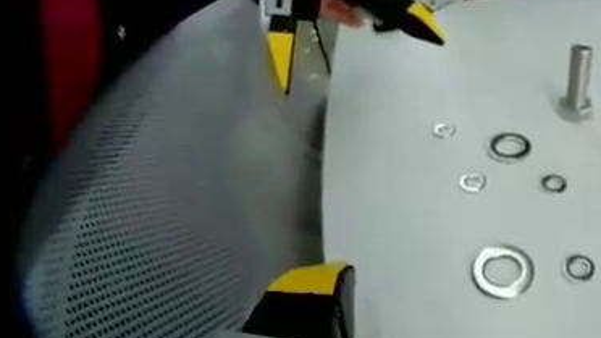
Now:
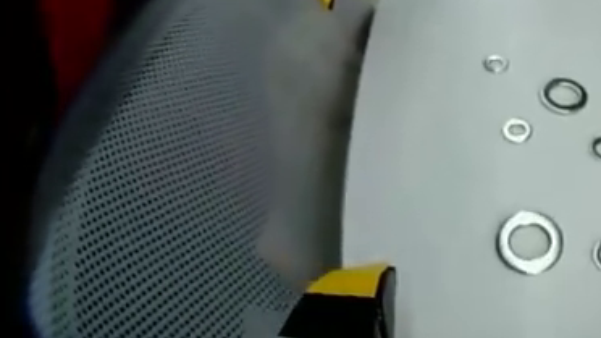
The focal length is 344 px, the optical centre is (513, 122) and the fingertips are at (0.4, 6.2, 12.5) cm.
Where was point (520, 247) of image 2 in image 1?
[495, 277]
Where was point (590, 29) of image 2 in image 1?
[523, 88]
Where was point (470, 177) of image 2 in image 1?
[438, 226]
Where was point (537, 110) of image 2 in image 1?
[487, 163]
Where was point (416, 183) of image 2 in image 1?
[389, 239]
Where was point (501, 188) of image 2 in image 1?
[467, 231]
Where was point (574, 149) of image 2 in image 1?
[526, 189]
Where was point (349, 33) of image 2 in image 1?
[303, 131]
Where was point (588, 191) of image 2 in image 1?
[547, 220]
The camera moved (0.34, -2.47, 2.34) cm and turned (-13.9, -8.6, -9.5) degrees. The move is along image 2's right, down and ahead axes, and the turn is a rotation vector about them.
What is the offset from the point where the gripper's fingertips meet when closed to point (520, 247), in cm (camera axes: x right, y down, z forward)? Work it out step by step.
Match in image 1: (495, 277)
Lens distortion: too large to triangulate
Depth ≈ 17.3 cm
Right of the camera ≈ 0.4 cm
Down from the camera ≈ 6.6 cm
Offset = (right, down, depth) - fingertips = (0.4, 6.6, 17.3) - (0.4, 6.2, 12.5) = (0.0, 0.4, 4.8) cm
Is that point where the fingertips would close? no
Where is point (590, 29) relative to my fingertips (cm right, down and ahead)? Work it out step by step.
Match in image 1: (523, 88)
Lens distortion: too large to triangulate
Depth ≈ 30.7 cm
Right of the camera ≈ 7.2 cm
Down from the camera ≈ -8.6 cm
Offset = (right, down, depth) - fingertips = (7.2, -8.6, 30.7) - (0.4, 6.2, 12.5) = (6.8, -14.8, 18.2) cm
Is that point where the fingertips would close? no
